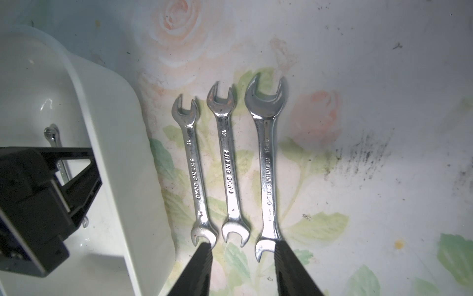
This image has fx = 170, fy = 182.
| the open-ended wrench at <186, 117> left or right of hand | Left. |
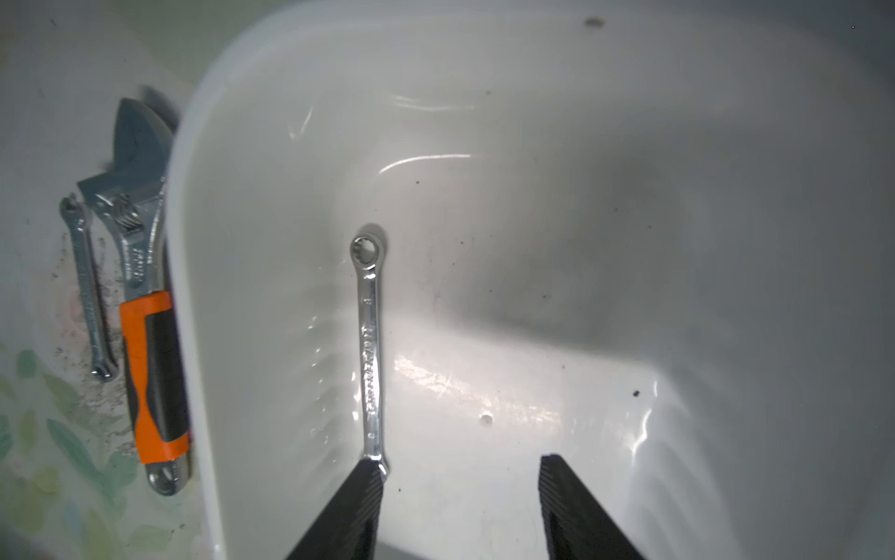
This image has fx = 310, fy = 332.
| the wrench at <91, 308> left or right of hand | Left. |
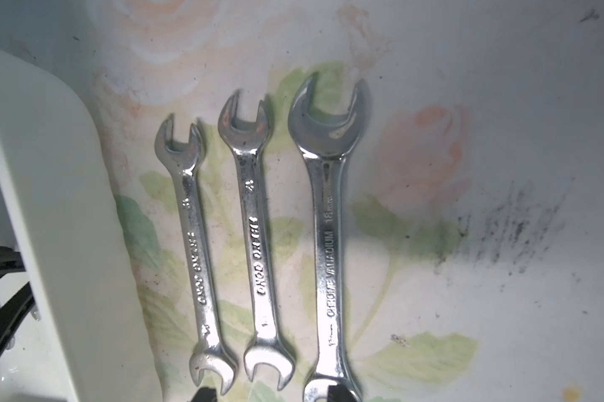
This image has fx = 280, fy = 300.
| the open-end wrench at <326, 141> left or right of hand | Right. |
